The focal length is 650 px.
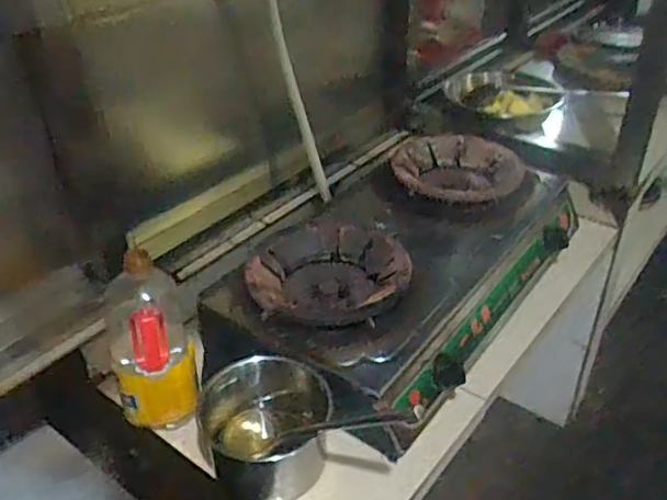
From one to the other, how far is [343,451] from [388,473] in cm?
7.1

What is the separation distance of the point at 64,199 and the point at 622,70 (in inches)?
57.11

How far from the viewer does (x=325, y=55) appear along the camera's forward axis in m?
1.448

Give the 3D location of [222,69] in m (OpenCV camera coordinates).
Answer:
(-0.190, -0.308, 1.111)

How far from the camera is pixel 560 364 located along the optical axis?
170.1 centimetres

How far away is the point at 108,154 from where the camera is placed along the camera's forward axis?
1.010 meters

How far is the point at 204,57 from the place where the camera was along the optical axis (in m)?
1.084

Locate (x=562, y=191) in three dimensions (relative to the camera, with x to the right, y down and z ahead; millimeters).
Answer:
(439, -113, 1253)

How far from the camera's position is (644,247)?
205.3cm

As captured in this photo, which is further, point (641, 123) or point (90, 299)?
point (641, 123)

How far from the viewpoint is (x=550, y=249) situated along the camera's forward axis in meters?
1.200

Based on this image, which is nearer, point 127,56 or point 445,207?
point 127,56

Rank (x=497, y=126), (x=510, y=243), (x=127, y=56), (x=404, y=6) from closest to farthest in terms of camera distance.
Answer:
(x=127, y=56)
(x=510, y=243)
(x=404, y=6)
(x=497, y=126)

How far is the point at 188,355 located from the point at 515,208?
2.090 ft

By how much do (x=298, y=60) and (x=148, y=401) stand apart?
0.880m

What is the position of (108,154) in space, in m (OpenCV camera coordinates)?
(-0.349, -0.149, 1.010)

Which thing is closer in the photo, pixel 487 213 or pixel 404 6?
pixel 487 213

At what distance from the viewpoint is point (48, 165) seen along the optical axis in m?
0.965

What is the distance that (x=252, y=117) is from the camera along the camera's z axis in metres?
1.182

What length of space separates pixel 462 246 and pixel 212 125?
1.588 ft

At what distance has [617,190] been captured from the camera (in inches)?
51.22

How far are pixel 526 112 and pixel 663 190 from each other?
0.700 metres

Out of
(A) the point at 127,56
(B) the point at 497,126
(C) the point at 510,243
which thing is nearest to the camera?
(A) the point at 127,56
